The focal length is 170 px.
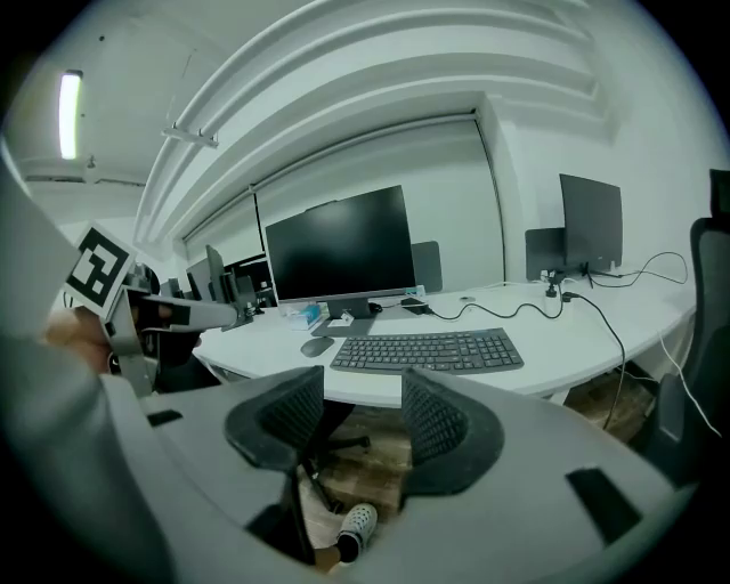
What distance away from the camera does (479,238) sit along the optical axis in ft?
2.913

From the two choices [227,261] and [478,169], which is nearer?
[478,169]

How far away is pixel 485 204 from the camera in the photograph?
2.714 ft

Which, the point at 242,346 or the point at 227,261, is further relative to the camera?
the point at 227,261

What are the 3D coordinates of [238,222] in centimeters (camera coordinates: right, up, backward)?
(-120.8, 61.3, -138.9)

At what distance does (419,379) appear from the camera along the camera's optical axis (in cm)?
8.9

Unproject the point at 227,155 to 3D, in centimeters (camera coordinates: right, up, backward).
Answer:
(-107.6, 102.9, -93.8)

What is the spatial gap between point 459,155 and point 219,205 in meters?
2.115

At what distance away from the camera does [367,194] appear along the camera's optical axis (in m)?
0.485

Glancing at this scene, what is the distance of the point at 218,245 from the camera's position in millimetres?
1565

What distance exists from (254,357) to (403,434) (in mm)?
893

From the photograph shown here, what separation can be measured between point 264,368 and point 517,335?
68.2 cm

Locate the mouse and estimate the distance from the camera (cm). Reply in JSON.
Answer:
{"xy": [316, 343], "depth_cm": 49.7}

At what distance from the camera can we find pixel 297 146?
0.908 meters

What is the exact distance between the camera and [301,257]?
592mm

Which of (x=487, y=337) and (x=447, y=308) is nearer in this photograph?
(x=487, y=337)

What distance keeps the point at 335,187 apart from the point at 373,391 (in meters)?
1.162

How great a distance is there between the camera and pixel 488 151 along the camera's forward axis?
723 millimetres
